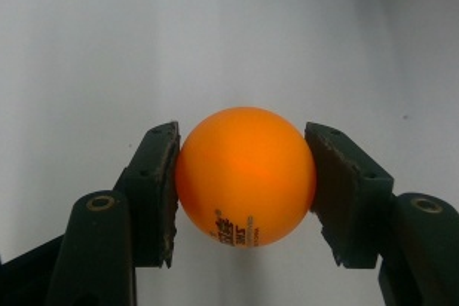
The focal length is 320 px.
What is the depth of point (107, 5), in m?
0.193
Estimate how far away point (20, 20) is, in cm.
19.8
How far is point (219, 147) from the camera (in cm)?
7.4
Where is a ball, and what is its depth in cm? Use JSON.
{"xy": [244, 176], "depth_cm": 7.1}
